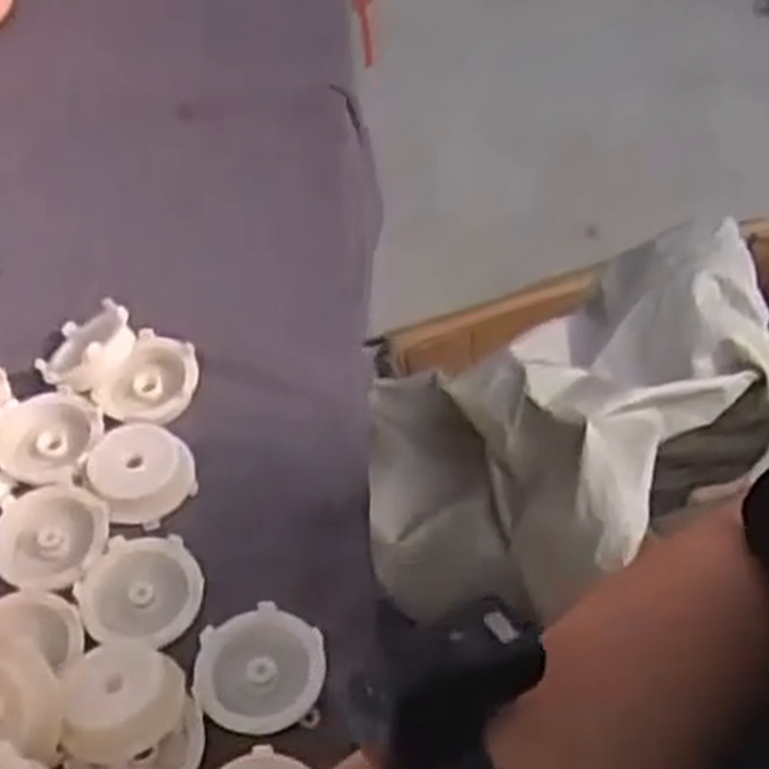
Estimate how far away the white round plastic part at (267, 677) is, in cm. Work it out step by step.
Edge pixels: (261, 601), (260, 736)
Physical size ≈ 5.6 cm
Size in pixels = sqrt((261 - 260)^2 + (736 - 601)^2) = 135 px
Focal length ≈ 1090 px
Distance = focal length * physical size / size in pixels = 1090 * 5.6 / 135 = 45.2 cm
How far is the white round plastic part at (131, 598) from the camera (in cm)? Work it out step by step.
Edge pixels: (73, 591), (204, 591)
Physical size ≈ 5.9 cm
Size in pixels = 204 - 73 = 131 px
Distance = focal length * physical size / size in pixels = 1090 * 5.9 / 131 = 49.1 cm
